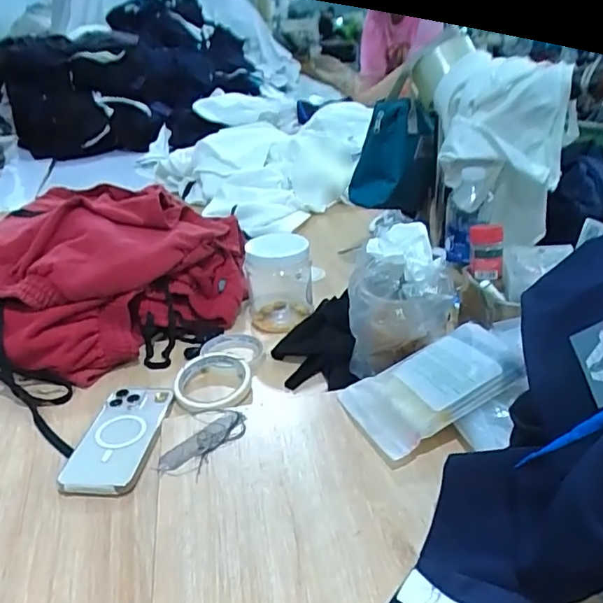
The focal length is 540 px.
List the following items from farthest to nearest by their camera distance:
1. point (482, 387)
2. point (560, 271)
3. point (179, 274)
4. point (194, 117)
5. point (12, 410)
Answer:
point (194, 117), point (179, 274), point (12, 410), point (482, 387), point (560, 271)

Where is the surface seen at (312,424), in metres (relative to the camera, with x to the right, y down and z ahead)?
(0.011, 0.125, 0.546)

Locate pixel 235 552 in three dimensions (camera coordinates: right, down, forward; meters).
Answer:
(-0.052, 0.197, 0.424)

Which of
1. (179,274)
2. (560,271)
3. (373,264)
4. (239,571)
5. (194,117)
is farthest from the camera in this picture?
(194,117)

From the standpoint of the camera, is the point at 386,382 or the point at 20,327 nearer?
the point at 386,382

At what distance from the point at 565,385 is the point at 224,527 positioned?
291 millimetres

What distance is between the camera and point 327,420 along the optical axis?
551 millimetres

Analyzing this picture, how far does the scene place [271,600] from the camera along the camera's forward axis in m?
0.389

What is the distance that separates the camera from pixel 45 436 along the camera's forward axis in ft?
2.004

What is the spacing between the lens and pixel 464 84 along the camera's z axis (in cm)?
75.9

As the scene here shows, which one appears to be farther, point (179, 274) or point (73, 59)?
point (73, 59)

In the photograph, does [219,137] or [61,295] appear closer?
[61,295]

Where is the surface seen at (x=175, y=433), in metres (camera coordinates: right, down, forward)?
(-0.125, 0.131, 0.538)

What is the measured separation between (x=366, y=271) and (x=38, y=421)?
41.8 cm

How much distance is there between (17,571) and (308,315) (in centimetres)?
47.8

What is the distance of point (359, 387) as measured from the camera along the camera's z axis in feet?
1.887

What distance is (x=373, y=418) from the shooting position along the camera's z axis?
53.2cm

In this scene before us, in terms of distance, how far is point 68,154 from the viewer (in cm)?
175.4

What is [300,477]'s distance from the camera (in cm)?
49.3

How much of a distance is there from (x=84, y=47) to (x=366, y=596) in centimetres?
181.0

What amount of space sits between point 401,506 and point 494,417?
121 millimetres

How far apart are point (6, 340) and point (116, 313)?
5.38 inches

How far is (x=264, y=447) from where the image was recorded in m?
0.522
